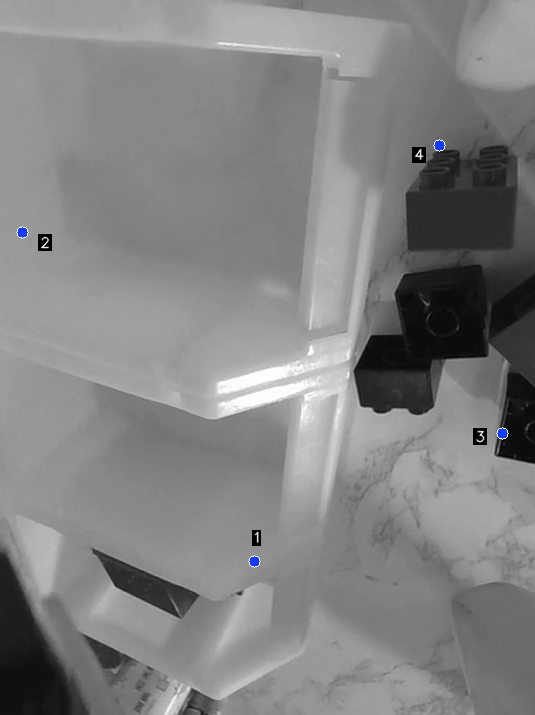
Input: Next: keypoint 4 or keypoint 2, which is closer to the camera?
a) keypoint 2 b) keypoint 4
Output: b
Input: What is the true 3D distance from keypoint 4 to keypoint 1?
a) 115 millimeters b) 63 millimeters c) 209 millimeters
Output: c
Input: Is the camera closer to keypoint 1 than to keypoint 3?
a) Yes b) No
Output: b
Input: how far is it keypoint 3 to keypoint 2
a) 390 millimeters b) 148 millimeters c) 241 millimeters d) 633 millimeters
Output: c
